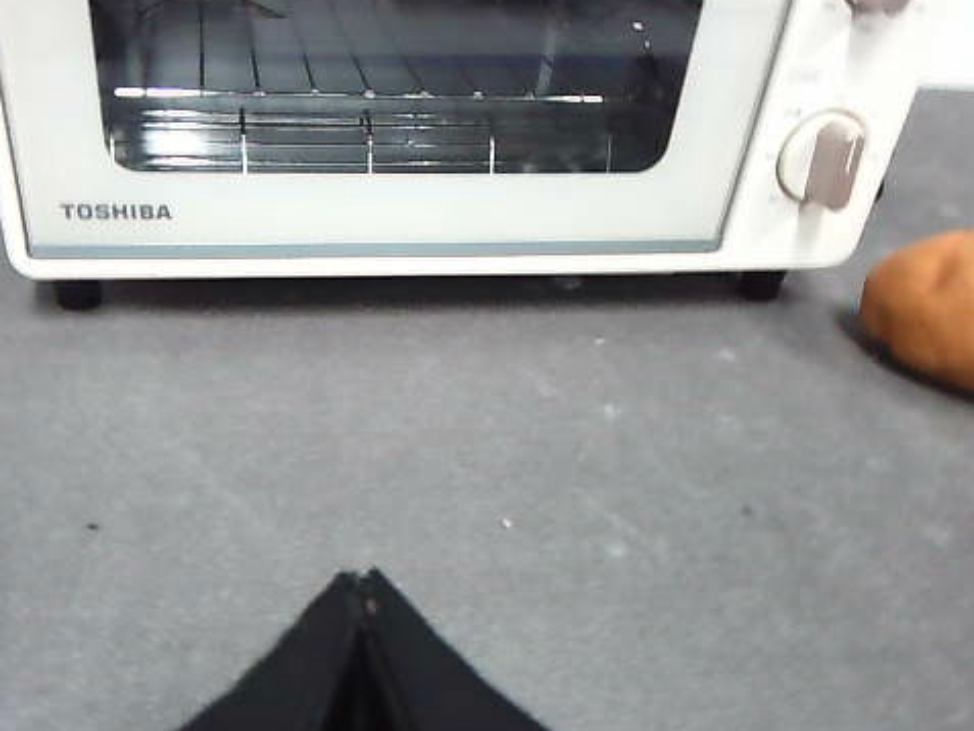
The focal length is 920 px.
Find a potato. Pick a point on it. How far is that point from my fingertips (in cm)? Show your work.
Where the fingertips would meet: at (365, 636), depth ≈ 12.3 cm
Potato: at (940, 311), depth ≈ 37.0 cm
Ahead = object depth - fingertip depth = 37.0 - 12.3 = 24.7 cm
Right of the fingertips ≈ 23.0 cm
Down from the fingertips ≈ -7.0 cm
Total distance = √(ahead² + right² + down²) = √(24.7² + 23.0² + (-7.0)²) = 34.5 cm
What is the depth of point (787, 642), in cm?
27.1
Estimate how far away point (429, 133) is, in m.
0.364
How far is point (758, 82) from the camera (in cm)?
36.5
